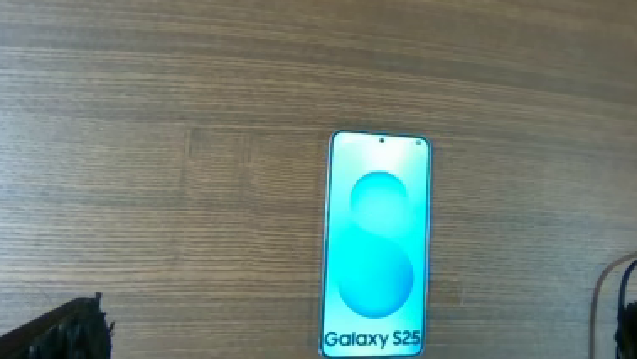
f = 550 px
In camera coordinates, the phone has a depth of 356 mm.
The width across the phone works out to 69 mm.
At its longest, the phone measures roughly 144 mm.
